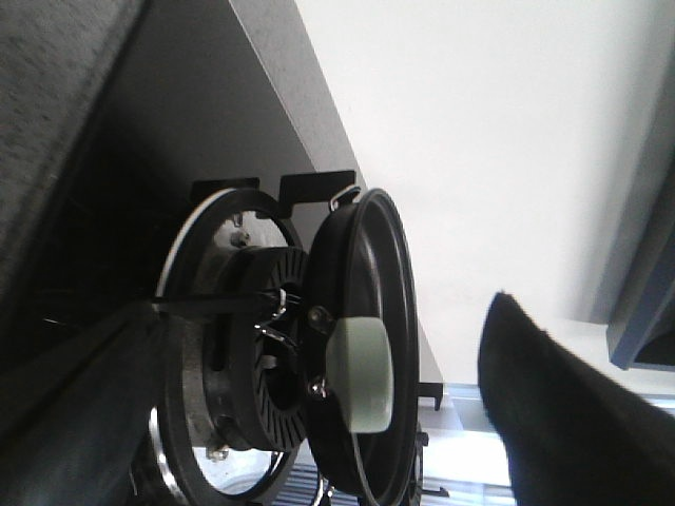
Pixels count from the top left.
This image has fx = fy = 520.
**Which one's nearer, the spot at <604, 196> or the spot at <174, 364>? Answer in JSON.**
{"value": "spot at <174, 364>"}

**Depth to the spot at <84, 190>, please. In cm, please. Answer in JSON.**
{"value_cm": 19.7}

**What's the camera's distance to the spot at <488, 362> (cm)? Answer in JSON.**
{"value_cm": 10.2}

**Compare the depth of the spot at <350, 85> and the spot at <370, 185>. Which is farther? Answer in JSON.**
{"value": "spot at <370, 185>"}

